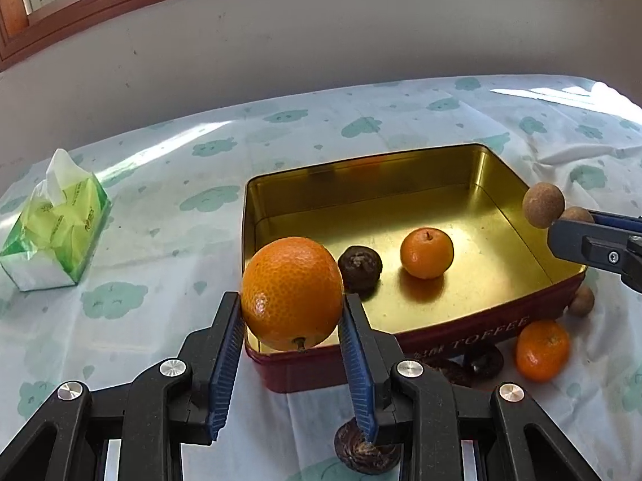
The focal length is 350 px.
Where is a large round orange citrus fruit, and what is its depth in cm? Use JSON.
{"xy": [292, 289], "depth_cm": 10.3}
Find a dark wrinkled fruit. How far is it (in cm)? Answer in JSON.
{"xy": [358, 455], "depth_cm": 14.5}
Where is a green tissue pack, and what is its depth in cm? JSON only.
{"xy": [48, 248], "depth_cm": 27.1}
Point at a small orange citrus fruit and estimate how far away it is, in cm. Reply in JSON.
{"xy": [427, 251], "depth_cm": 23.7}
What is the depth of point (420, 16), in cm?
59.8
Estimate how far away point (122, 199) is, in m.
0.407
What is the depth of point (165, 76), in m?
0.649
